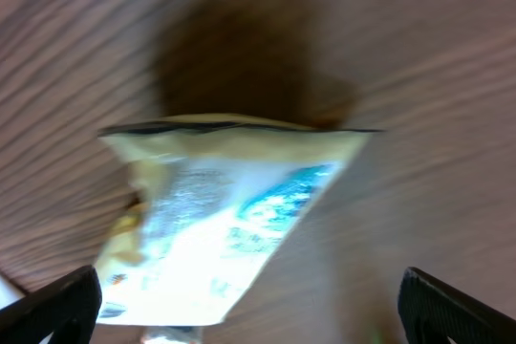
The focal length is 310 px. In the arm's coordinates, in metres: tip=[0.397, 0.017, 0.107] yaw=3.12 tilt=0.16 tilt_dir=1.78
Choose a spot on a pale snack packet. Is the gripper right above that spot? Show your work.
Pale snack packet: at (234, 172)
Going straight down, the gripper lands at: (243, 168)
Error right in the picture ≈ -0.004 m
Error up in the picture ≈ -0.002 m
Picture right, in the arm's axes = (cos(yaw), sin(yaw)) = (cos(3.12), sin(3.12)) = (-1.000, 0.022)
Picture up, in the arm's axes = (-sin(yaw), cos(yaw)) = (-0.022, -1.000)
Move = error right × picture right + error up × picture up = -0.004 × (-1.000, 0.022) + (-0.002) × (-0.022, -1.000) = (0.004, 0.002) m
Target = tip + move = (0.397, 0.017) + (0.004, 0.002) = (0.401, 0.019) m
Length of the move = √(0.004² + 0.002²) = 0.004 m
Lined up (within 0.02 m)? 0.004 < 0.02, so yes
